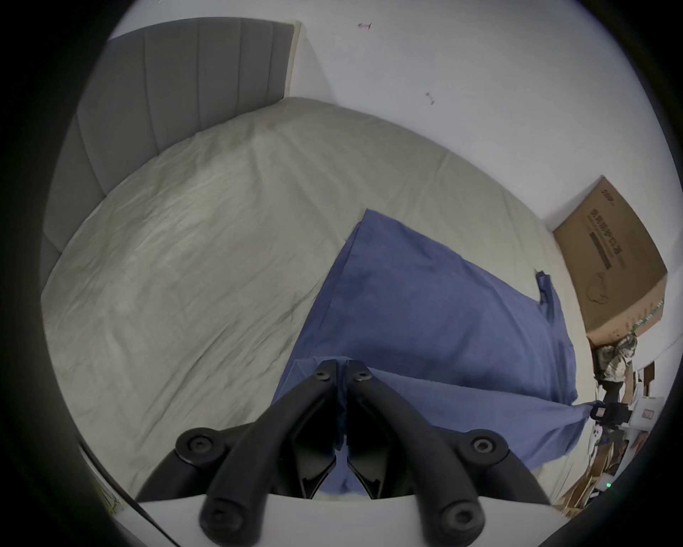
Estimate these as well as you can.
- What is the true 3D distance from the point at (x=376, y=251) to the point at (x=374, y=264)? Use a full sentence.
- Taking depth into account, the point at (x=376, y=251) and the point at (x=374, y=264) are 0.9 inches apart.
- Which is nearest the camera out of the point at (x=218, y=317) and the point at (x=374, y=264)? Use a full sentence.
- Comparing the point at (x=218, y=317) with the point at (x=374, y=264), the nearer to the camera is the point at (x=218, y=317).
- Report the depth value at the point at (x=454, y=165). Use a full sentence.
- The estimated depth of the point at (x=454, y=165) from the camera is 21.8 inches.
- For the point at (x=222, y=353) and the point at (x=311, y=410), whose distance to the camera is larger? Use a full sentence.
- Given the point at (x=222, y=353) and the point at (x=311, y=410), the farther one from the lens is the point at (x=222, y=353).
- If I'm looking through this camera, how far away is the point at (x=241, y=199)? Use a full sentence.
- The point at (x=241, y=199) lies at roughly 9.9 inches from the camera.
- How far does the camera sit from the point at (x=376, y=251)? Tell me briefly.
- The point at (x=376, y=251) sits 10.0 inches from the camera.
- Can you measure the point at (x=241, y=199) to the point at (x=218, y=317)? Use a full sentence.
- The estimated distance from the point at (x=218, y=317) to the point at (x=241, y=199) is 6.7 inches.
